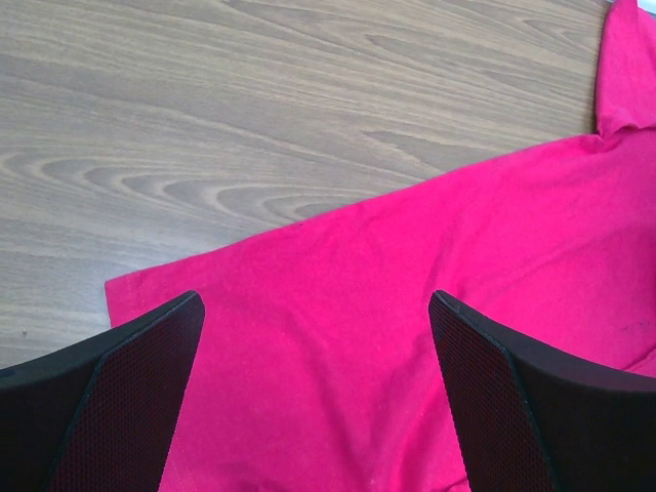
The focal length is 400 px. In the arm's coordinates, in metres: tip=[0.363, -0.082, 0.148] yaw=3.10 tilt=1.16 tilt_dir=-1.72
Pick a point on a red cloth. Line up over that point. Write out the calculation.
Red cloth: at (315, 392)
Going straight down, the gripper lands at: (275, 330)
Gap right in the picture ≈ 0.028 m
Gap up in the picture ≈ -0.041 m
Picture right, in the arm's axes = (cos(yaw), sin(yaw)) = (cos(3.10), sin(3.10)) = (-0.999, 0.042)
Picture up, in the arm's axes = (-sin(yaw), cos(yaw)) = (-0.042, -0.999)
Move = gap right · picture right + gap up · picture up = 0.028 · (-0.999, 0.042) + (-0.041) · (-0.042, -0.999) = (-0.026, 0.042) m
New position = tip + move = (0.363, -0.082) + (-0.026, 0.042) = (0.337, -0.040) m
Length of the move = √((-0.026)² + 0.042²) = 0.049 m
Lined up before moving (within 0.02 m)? 0.049 ≥ 0.02, so no
